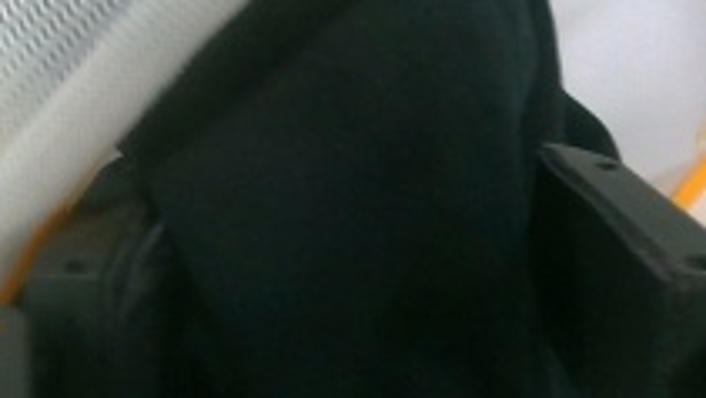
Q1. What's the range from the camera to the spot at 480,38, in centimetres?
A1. 10.4

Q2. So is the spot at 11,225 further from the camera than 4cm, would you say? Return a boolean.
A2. true

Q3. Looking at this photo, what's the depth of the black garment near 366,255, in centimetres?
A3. 9.8

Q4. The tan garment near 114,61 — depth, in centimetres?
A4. not visible

